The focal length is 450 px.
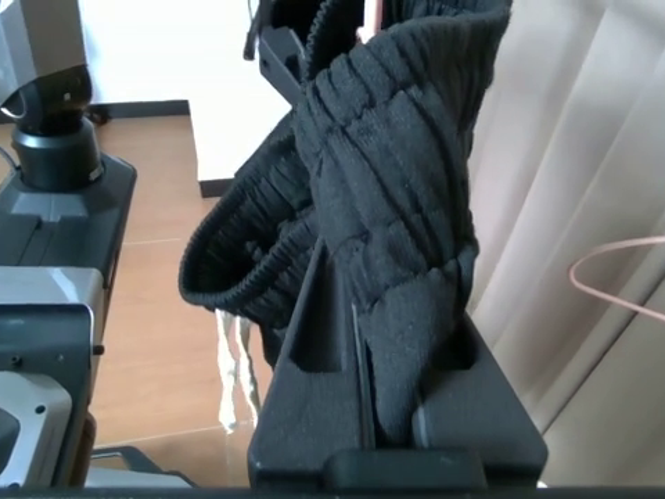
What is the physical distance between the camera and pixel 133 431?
1.17 meters

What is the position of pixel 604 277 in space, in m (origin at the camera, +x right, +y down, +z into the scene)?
(0.555, 0.058, 0.890)

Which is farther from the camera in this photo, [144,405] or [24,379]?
[144,405]

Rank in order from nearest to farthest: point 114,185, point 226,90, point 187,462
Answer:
point 114,185 < point 187,462 < point 226,90

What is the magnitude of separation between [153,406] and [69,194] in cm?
89.4

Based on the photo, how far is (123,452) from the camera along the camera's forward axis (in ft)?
3.14

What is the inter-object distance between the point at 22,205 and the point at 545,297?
106.4cm

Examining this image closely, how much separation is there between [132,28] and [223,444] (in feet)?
6.00

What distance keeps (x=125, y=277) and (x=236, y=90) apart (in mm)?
824

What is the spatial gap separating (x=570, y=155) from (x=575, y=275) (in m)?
0.26

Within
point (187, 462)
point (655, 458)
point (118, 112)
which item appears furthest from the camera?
point (118, 112)

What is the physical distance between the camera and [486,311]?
1.38 meters

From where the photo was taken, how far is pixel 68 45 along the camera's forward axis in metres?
0.44

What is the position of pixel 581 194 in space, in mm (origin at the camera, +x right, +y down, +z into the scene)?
(529, -116, 930)

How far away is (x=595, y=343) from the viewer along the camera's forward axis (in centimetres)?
92.0

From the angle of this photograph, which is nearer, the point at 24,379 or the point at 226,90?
the point at 24,379

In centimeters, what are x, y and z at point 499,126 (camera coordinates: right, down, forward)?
(46.2, -33.8, 121.3)

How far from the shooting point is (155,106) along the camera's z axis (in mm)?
2241

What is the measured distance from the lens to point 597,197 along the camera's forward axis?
88.2cm

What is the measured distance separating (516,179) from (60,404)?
1.10 m

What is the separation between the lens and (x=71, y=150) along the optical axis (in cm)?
48.5

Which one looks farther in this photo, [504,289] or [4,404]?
[504,289]

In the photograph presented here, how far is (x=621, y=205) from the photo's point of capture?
829 millimetres
